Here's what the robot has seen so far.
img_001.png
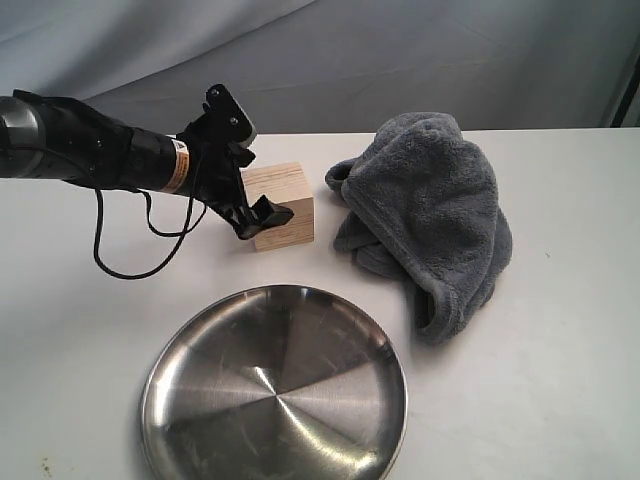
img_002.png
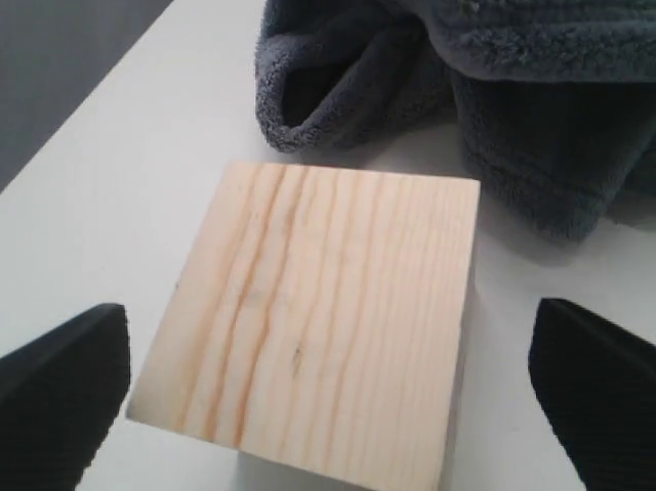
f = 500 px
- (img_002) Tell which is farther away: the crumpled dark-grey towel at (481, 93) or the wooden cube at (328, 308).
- The crumpled dark-grey towel is more distant.
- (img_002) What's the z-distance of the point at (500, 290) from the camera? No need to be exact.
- It's 205 mm away.
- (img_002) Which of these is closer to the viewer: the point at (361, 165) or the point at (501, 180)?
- The point at (501, 180) is in front.
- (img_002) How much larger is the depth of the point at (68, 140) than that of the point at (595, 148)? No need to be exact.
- Around 129 mm, I think.
